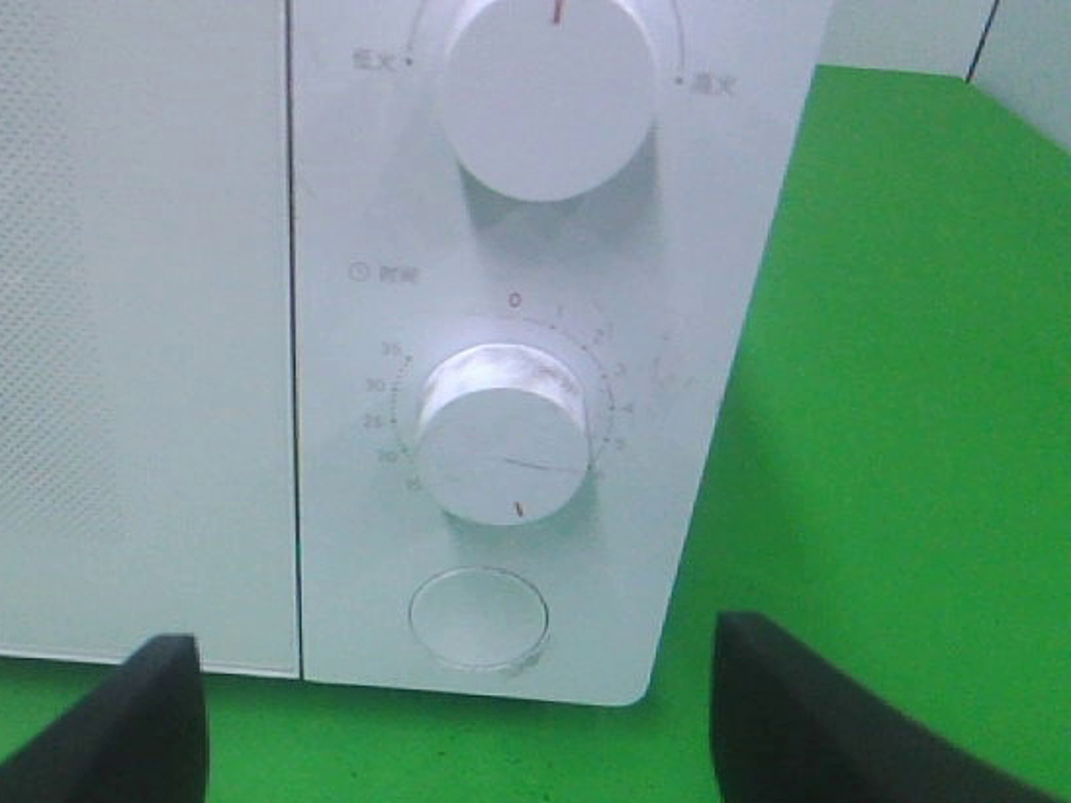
toward the power knob seen at (555, 89), the camera-relative depth direction for the round button: closer
In image terms, the vertical direction the round button must move to reach the power knob seen at (555, 89) is up.
Considering only the image's vertical axis, the way the round button lies from the timer knob seen at (502, 449) is down.
